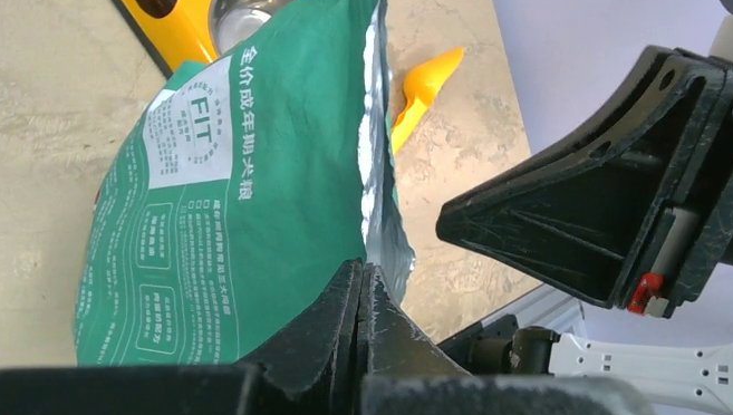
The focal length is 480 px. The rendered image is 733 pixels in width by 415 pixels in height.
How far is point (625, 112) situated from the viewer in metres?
0.190

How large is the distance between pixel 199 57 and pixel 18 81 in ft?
0.478

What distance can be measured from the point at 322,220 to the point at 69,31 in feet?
1.303

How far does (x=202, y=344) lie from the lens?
7.90 inches

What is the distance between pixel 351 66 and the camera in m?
0.157

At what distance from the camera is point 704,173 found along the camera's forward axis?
16.7 centimetres

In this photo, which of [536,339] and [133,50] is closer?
[133,50]

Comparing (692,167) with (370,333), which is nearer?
(370,333)

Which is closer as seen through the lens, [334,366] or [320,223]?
[334,366]

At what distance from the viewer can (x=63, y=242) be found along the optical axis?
1.346 feet

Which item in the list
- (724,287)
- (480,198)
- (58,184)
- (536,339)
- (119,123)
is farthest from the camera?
(724,287)

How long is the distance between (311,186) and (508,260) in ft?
0.323

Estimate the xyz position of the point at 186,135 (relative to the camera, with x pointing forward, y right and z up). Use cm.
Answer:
(20.9, -7.7, 3.1)

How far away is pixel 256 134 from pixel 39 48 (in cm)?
35.1

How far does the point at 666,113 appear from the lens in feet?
0.536

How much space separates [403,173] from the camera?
2.125 ft

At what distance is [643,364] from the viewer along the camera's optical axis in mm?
468

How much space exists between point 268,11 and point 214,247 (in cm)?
41.5

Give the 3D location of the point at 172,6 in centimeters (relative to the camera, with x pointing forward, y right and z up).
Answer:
(44.6, -18.0, 18.7)

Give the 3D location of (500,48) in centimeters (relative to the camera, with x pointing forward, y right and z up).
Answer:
(82.4, 23.6, 28.0)

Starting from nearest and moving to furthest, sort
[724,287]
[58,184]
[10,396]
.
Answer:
[10,396]
[58,184]
[724,287]

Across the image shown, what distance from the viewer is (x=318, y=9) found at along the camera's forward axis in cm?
16.6

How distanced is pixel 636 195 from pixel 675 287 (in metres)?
0.037
